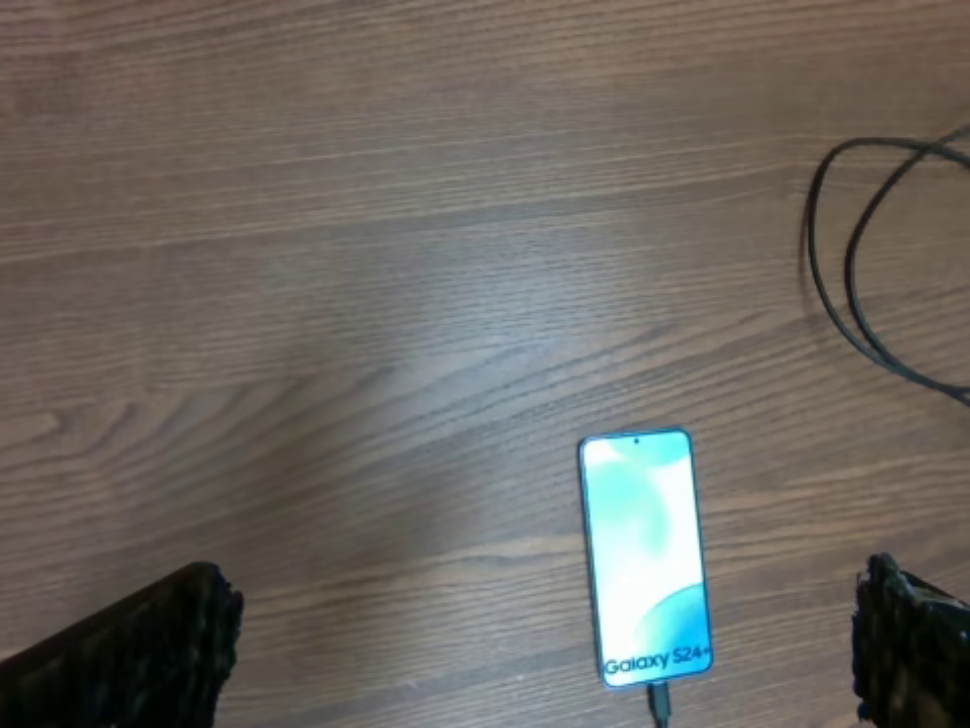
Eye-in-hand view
The real-world width of the phone seen at (637, 464) is close to 7.4 cm.
